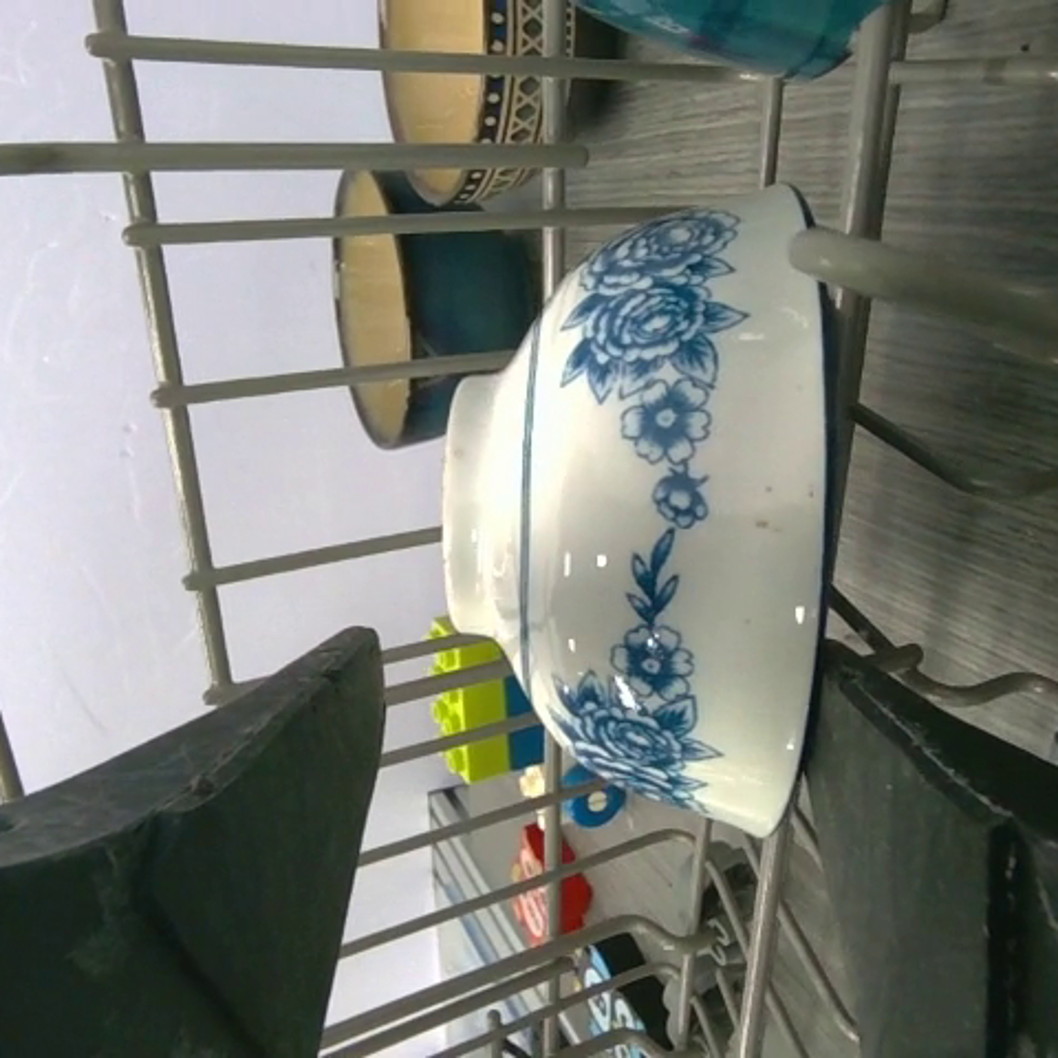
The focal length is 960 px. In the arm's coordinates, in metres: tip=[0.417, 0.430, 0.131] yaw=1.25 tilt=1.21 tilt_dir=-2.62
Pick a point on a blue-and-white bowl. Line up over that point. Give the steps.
Blue-and-white bowl: at (635, 446)
Where the gripper would land: (588, 656)
Gap right in the picture ≈ 0.014 m
Gap up in the picture ≈ 0.034 m
Picture right, in the arm's axes = (cos(yaw), sin(yaw)) = (cos(1.25), sin(1.25)) = (0.315, 0.949)
Picture up, in the arm's axes = (-sin(yaw), cos(yaw)) = (-0.949, 0.315)
Move = gap right * picture right + gap up * picture up = 0.014 * (0.315, 0.949) + 0.034 * (-0.949, 0.315) = (-0.028, 0.024) m
Target = tip + move = (0.417, 0.430) + (-0.028, 0.024) = (0.389, 0.454) m
Distance to move = sqrt((-0.028)^2 + 0.024^2) = 0.037 m
Lined up before moving (within 0.02 m)? 0.037 >= 0.02, so no
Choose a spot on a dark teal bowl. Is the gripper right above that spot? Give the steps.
Dark teal bowl: at (435, 292)
Where the gripper would land: (588, 656)
Gap right in the picture ≈ -0.241 m
Gap up in the picture ≈ 0.068 m
Picture right, in the arm's axes = (cos(yaw), sin(yaw)) = (cos(1.25), sin(1.25)) = (0.315, 0.949)
Picture up, in the arm's axes = (-sin(yaw), cos(yaw)) = (-0.949, 0.315)
Move = gap right * picture right + gap up * picture up = -0.241 * (0.315, 0.949) + 0.068 * (-0.949, 0.315) = (-0.140, -0.207) m
Target = tip + move = (0.417, 0.430) + (-0.140, -0.207) = (0.277, 0.223) m
Distance to move = sqrt((-0.140)^2 + (-0.207)^2) = 0.250 m
Lined up (within 0.02 m)? 0.250 >= 0.02, so no
